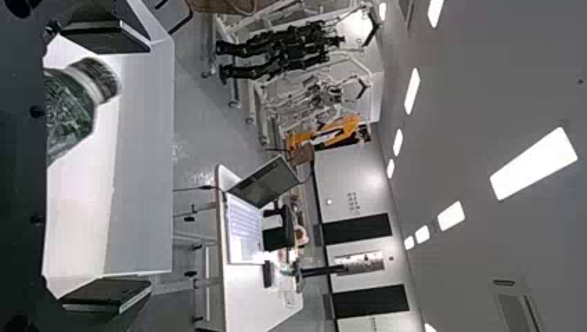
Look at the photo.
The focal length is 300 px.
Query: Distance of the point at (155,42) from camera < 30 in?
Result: yep
